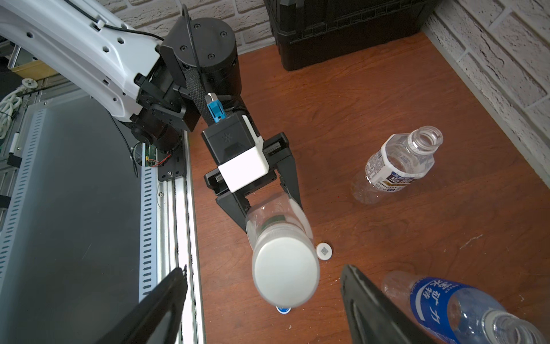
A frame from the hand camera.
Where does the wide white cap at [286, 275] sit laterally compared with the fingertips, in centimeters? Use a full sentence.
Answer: The sideways correction needed to align the end effector with the wide white cap at [286, 275] is 1.1 centimeters to the right.
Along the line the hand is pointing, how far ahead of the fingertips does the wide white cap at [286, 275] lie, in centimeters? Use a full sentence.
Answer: The remaining forward travel before the fingers are even with the wide white cap at [286, 275] is 0.7 centimeters.
